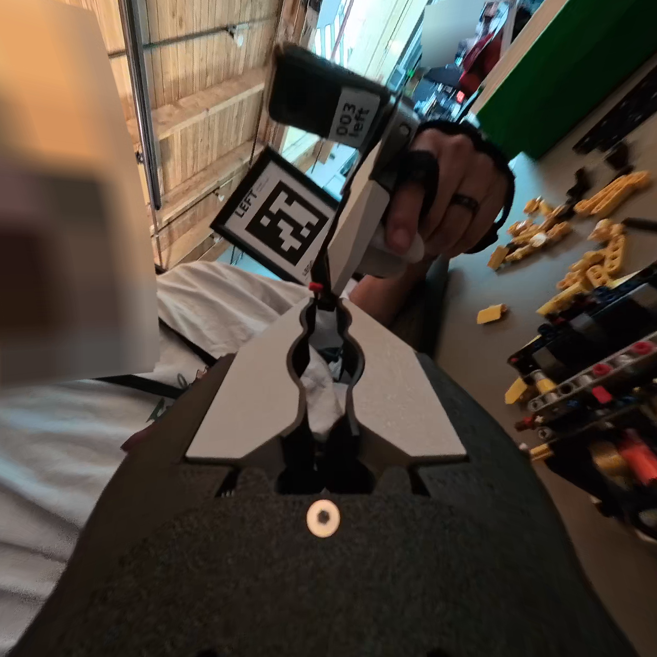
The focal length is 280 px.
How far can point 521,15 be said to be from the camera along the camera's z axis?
6.919 ft

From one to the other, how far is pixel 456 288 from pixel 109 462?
433 millimetres

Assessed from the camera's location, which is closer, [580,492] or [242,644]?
[242,644]

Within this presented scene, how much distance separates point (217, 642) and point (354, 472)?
251 mm

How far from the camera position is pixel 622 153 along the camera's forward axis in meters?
0.222

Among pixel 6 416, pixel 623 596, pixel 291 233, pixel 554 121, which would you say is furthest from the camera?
pixel 291 233

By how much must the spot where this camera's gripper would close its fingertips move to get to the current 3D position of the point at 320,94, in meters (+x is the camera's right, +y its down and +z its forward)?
(-0.005, -0.149, 0.041)

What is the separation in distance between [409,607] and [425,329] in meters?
0.305

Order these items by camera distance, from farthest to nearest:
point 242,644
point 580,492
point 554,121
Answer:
1. point 554,121
2. point 580,492
3. point 242,644

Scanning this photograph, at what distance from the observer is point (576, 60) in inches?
11.29

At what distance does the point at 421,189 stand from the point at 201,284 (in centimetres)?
37.6

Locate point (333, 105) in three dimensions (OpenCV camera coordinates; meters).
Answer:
(0.004, -0.162, 0.201)

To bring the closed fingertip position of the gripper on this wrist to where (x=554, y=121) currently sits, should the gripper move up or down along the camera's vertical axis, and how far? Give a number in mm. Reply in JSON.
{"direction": "up", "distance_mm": 230}

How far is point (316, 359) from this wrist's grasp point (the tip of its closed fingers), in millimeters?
321

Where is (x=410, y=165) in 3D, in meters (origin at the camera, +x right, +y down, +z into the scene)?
(0.047, -0.093, 0.158)

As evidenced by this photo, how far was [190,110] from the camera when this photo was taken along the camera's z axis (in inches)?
135.32

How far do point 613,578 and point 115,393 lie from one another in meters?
0.409

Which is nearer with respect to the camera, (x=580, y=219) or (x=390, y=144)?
(x=390, y=144)

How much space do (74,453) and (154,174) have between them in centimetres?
387.3

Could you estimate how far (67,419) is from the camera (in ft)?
0.924

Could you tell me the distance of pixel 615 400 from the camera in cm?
10.7

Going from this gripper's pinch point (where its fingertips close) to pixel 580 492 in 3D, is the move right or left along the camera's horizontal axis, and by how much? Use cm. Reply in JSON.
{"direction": "right", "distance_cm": 11.8}

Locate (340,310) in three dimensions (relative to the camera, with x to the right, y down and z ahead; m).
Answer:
(0.006, -0.008, 0.124)

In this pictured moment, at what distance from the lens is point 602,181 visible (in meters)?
0.235

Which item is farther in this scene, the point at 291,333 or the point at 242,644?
the point at 291,333

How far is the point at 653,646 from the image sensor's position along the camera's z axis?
90mm

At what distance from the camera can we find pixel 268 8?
386.5 centimetres
